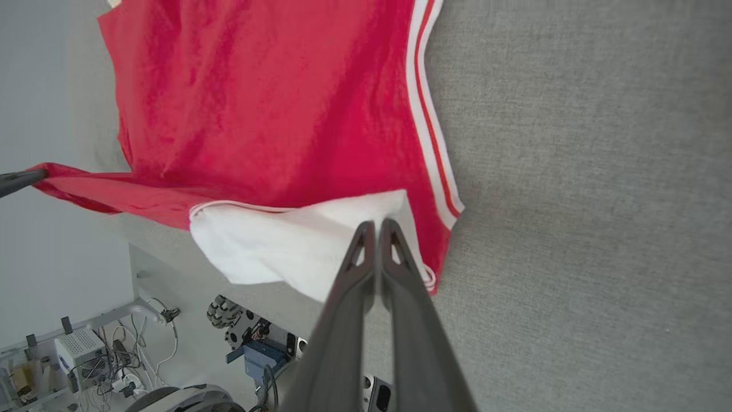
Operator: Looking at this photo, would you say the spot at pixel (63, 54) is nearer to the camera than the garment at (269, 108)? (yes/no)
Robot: no
